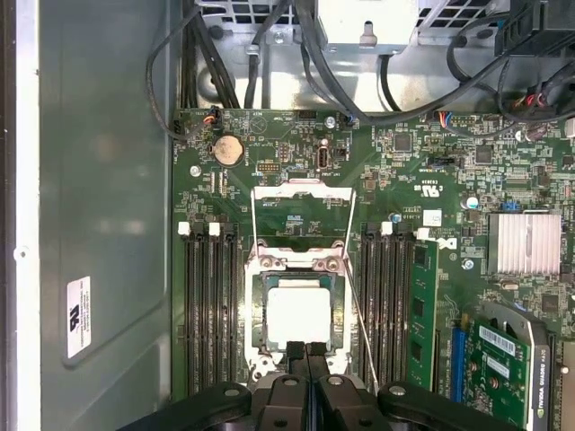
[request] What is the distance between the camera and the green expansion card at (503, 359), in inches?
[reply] Around 7.9 in.
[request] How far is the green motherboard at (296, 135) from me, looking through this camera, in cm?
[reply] Around 25.1 cm.
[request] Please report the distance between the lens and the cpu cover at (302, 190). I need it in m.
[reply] Around 0.252 m.
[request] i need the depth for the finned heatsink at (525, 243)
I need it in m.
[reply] Around 0.244 m.
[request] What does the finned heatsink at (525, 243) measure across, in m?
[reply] Around 0.048 m.
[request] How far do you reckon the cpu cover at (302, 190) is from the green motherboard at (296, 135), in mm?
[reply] Around 39 mm.
